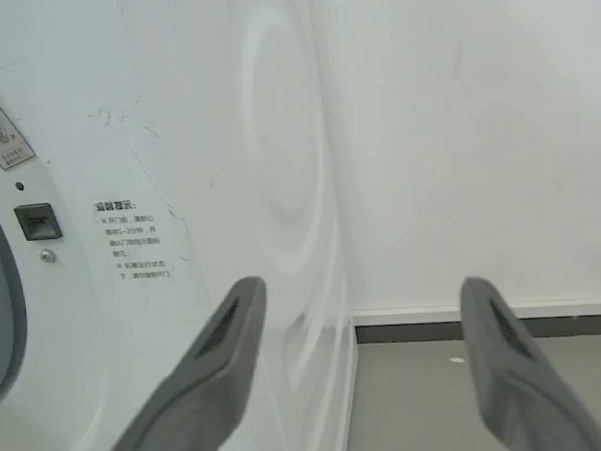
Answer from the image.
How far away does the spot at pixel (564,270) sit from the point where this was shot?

75.5 cm

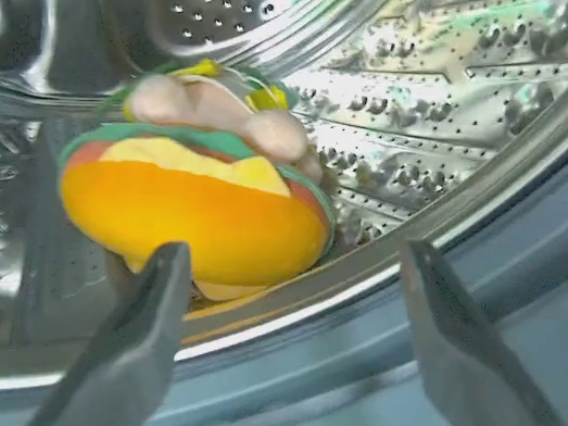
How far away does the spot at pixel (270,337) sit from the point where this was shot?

17.2 cm

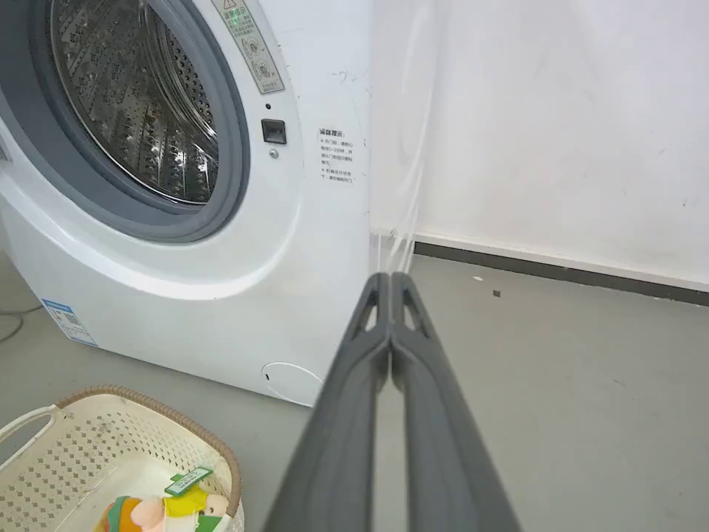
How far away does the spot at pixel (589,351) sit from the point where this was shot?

72.2 cm

